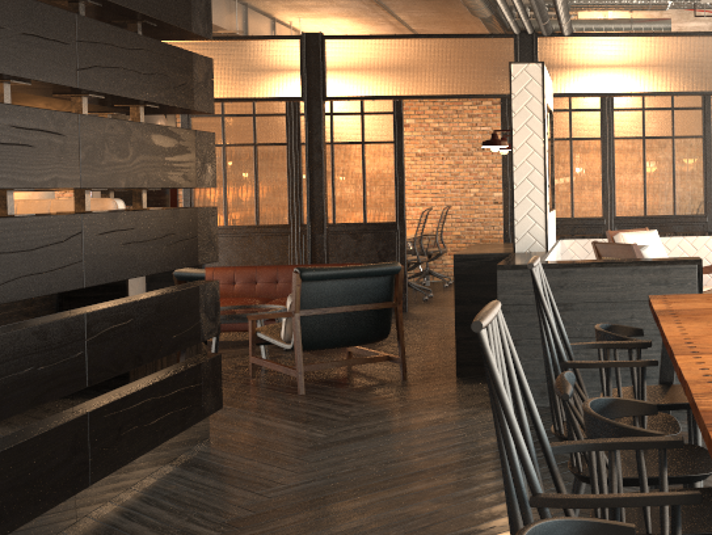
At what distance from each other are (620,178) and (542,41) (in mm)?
1839

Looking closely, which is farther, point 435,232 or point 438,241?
point 438,241

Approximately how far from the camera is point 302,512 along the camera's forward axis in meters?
4.64

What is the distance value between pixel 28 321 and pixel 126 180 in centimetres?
88

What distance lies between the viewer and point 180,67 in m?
5.72

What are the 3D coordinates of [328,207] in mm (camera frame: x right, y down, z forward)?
(-247, -618, 11864)

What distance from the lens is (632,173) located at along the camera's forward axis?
11168 millimetres

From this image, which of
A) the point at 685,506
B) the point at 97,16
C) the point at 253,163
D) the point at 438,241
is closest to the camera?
the point at 685,506

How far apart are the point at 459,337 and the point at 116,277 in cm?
303

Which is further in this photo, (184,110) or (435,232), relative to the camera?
(435,232)

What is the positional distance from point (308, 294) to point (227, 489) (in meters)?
2.42

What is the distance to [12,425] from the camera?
14.4ft

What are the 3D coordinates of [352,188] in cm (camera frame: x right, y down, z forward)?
(-2, -82, 1180)

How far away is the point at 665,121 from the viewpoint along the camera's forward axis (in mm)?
11050

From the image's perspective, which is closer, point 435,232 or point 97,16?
point 97,16

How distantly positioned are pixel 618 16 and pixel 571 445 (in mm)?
9873

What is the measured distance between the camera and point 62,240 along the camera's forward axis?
4.60 metres

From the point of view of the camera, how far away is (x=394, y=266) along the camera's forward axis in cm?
748

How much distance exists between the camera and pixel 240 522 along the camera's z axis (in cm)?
458

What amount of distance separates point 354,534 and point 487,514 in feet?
1.62

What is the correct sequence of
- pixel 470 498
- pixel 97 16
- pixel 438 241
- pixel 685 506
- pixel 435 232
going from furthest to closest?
pixel 438 241 → pixel 435 232 → pixel 97 16 → pixel 470 498 → pixel 685 506

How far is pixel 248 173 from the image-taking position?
12011 millimetres

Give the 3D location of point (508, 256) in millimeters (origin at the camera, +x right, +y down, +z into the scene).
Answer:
(1000, -68, 7441)
